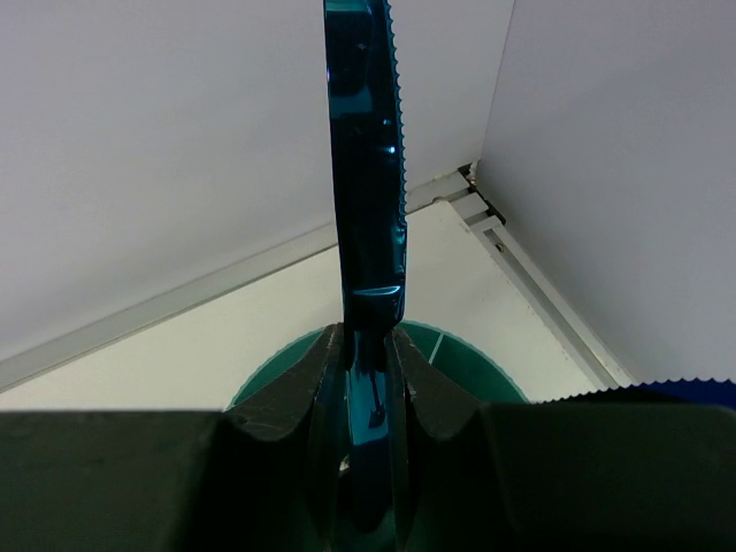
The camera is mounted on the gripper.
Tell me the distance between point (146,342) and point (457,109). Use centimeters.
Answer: The estimated distance from point (457,109) to point (146,342) is 29.2 centimeters.
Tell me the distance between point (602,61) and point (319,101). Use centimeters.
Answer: The estimated distance from point (319,101) to point (602,61) is 16.8 centimeters.
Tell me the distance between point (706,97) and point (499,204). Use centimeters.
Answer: The estimated distance from point (499,204) to point (706,97) is 19.9 centimeters.
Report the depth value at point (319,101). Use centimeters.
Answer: The distance from the camera to point (319,101) is 29.0 centimeters.
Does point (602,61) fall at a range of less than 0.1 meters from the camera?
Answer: no
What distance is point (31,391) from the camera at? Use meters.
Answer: Measured from the camera, point (31,391) is 0.309 meters away.
